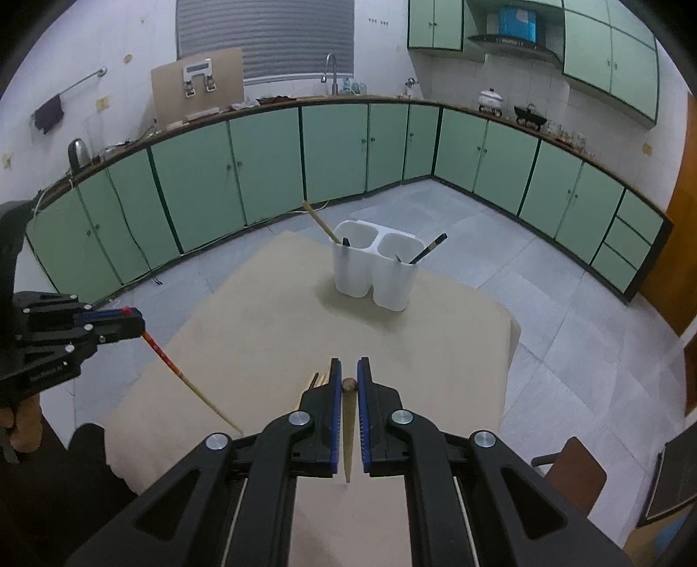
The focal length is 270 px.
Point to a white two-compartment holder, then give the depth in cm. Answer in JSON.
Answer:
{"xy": [373, 271], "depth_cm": 43.3}

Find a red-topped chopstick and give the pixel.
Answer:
(174, 369)

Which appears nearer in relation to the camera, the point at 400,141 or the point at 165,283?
the point at 165,283

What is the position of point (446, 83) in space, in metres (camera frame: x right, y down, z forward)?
(1.041, -2.285, 2.033)

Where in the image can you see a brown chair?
(575, 473)

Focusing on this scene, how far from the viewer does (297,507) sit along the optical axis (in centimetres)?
25.3

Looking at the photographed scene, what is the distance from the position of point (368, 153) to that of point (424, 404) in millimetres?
1820

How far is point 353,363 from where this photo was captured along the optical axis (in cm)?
40.8

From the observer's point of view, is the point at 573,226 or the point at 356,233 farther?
the point at 573,226

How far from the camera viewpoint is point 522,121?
1519 mm

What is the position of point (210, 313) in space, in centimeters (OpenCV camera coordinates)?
(-26.9, 3.1, 47.3)

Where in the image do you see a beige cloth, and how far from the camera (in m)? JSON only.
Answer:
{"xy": [270, 332], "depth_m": 0.447}

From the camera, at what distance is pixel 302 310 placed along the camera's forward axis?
0.483m

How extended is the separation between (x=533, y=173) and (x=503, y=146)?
0.320m

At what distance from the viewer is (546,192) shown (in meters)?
1.494

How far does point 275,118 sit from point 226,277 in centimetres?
93.5

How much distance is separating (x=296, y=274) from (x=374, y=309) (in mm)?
184

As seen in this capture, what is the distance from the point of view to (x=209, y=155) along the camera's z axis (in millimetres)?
1141

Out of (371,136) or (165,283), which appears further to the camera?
(371,136)

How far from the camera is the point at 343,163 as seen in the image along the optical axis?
1.674 metres

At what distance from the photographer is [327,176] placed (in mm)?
1677

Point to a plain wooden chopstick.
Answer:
(348,432)
